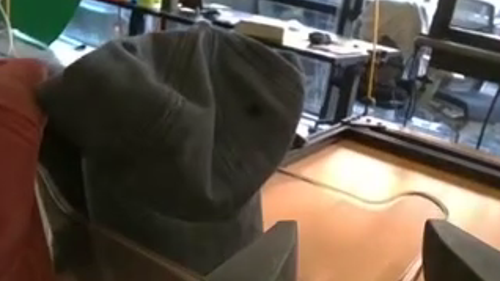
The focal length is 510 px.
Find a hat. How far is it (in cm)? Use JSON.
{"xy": [175, 105], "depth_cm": 28.1}
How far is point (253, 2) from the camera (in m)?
3.421
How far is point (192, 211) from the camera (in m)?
0.309
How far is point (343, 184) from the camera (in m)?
0.651
